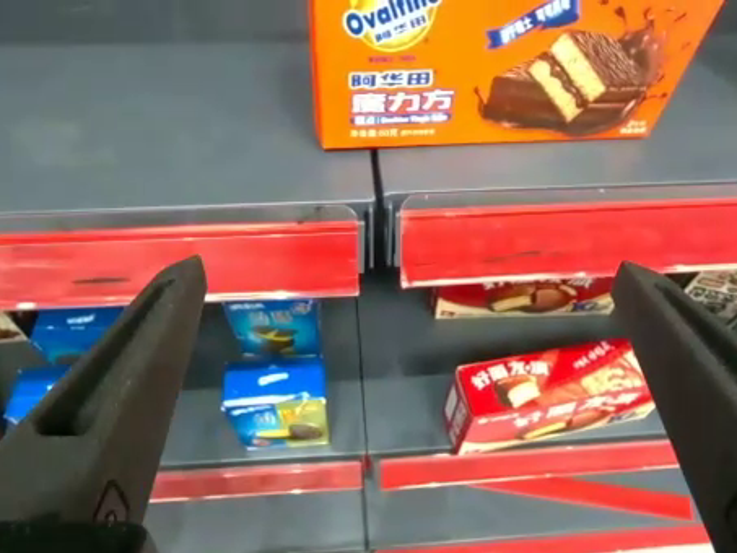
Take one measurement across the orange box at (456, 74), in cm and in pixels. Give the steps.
Actual span ≈ 17.6 cm
Endpoints: (314, 74), (680, 74)
Span in pixels = 680 - 314 = 366 px
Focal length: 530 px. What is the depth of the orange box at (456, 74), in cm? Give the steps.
Depth = focal length * actual span / span in pixels = 530 * 17.6 / 366 = 25.5 cm
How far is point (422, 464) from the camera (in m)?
0.60
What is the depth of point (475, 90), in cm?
26.0
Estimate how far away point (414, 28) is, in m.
0.23
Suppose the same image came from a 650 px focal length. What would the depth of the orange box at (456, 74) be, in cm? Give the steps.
Depth = focal length * actual span / span in pixels = 650 * 17.6 / 366 = 31.3 cm
